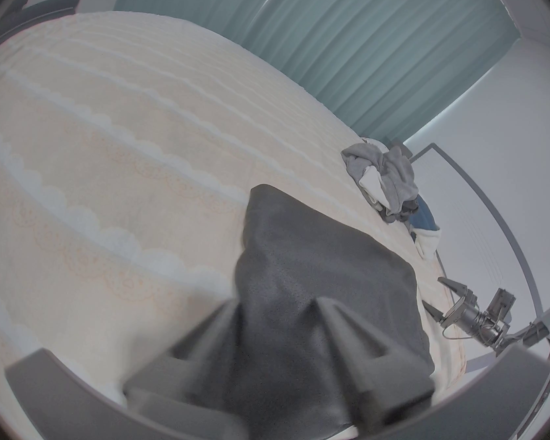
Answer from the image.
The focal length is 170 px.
When the spot at pixel (170, 184) and the spot at pixel (211, 155) are compared by camera distance, the farther is the spot at pixel (211, 155).
The range from the camera to the spot at pixel (214, 231) is 4.6 inches.
The actual distance between the spot at pixel (182, 130) and the spot at pixel (211, 155) is close to 1.6 inches.
The distance between the lens and the spot at pixel (279, 176) is 7.8 inches.
In this image, the depth of the spot at pixel (182, 130) is roughly 5.7 inches.
